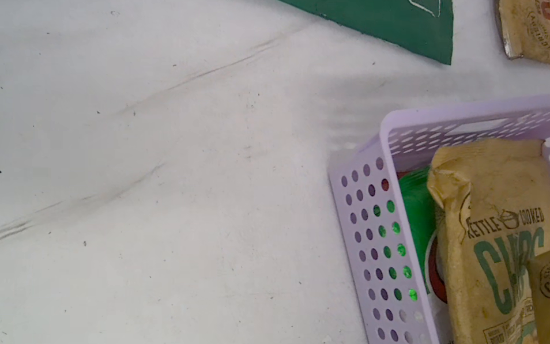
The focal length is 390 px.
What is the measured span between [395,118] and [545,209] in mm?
189

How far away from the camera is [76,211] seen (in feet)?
0.819

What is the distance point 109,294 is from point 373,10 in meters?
0.347

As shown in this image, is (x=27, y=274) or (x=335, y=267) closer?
(x=27, y=274)

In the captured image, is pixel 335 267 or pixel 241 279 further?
pixel 335 267

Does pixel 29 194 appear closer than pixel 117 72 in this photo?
Yes

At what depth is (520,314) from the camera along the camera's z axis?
33.5cm

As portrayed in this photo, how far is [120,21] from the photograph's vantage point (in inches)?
11.80

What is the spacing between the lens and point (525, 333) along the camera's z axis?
33.7cm

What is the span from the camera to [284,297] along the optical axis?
30.6 cm

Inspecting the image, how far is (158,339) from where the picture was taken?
253mm

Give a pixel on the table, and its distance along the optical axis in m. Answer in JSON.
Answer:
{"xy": [4, 172], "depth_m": 0.235}

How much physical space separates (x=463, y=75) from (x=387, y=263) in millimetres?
265

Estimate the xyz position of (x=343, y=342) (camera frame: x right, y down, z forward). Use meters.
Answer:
(0.055, 0.133, 0.321)

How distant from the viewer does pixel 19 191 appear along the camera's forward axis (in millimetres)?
236

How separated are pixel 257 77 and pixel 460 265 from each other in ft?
0.690

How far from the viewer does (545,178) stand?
397 mm

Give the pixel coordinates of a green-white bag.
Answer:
(414, 207)

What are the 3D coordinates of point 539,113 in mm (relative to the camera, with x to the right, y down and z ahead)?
(211, -42, 363)
